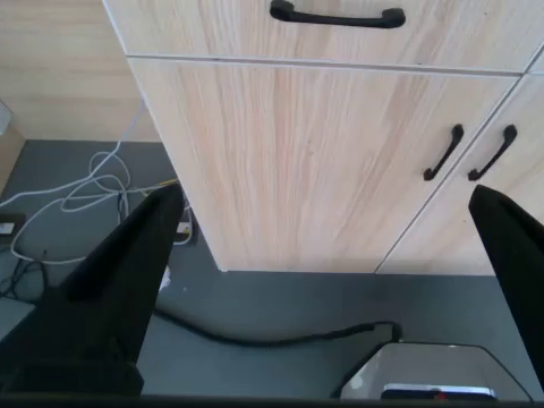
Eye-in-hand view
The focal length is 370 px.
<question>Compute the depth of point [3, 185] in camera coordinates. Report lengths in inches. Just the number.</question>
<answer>43.4</answer>
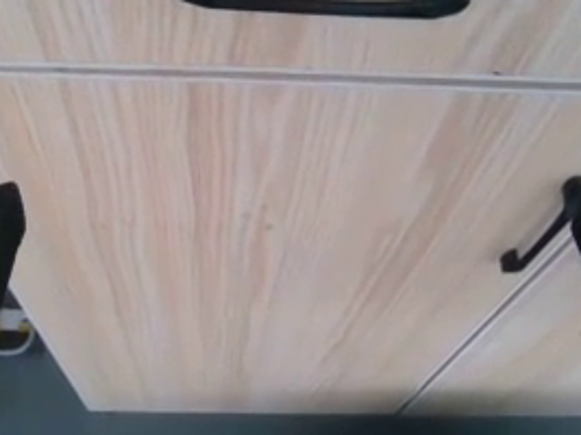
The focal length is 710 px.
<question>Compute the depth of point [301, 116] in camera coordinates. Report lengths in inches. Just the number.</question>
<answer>14.9</answer>
